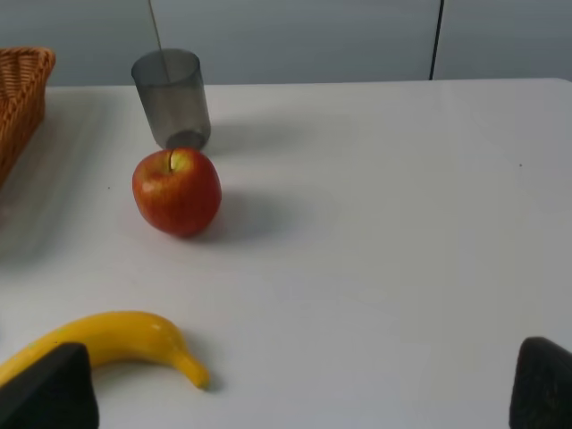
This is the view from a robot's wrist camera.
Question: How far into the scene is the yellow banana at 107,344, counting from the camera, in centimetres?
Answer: 39.5

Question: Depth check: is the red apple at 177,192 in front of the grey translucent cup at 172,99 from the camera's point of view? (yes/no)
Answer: Yes.

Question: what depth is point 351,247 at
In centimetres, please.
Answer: 49.0

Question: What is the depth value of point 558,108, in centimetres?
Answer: 61.2

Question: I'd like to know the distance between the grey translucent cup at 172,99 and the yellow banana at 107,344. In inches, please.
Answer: 10.2

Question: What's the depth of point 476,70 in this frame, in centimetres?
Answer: 86.3

